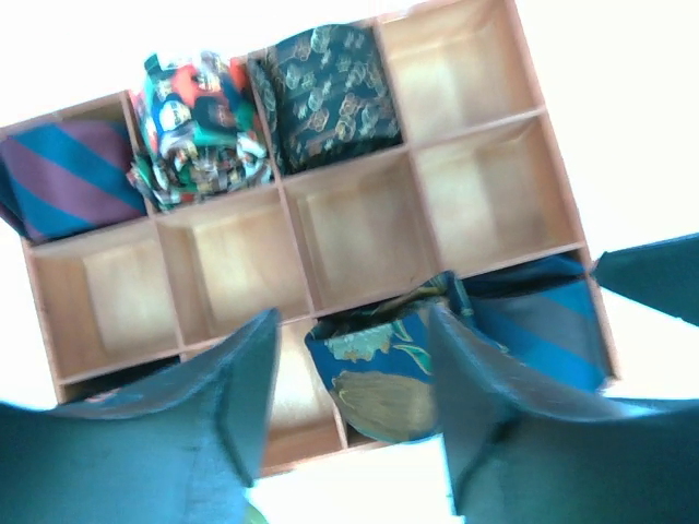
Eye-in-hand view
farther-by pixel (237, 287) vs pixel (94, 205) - 6.5 cm
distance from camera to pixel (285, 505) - 30.6 cm
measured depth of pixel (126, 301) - 31.3 cm
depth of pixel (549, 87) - 30.6 cm
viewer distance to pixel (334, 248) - 30.6 cm
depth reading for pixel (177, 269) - 28.1 cm
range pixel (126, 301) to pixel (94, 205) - 9.4 cm
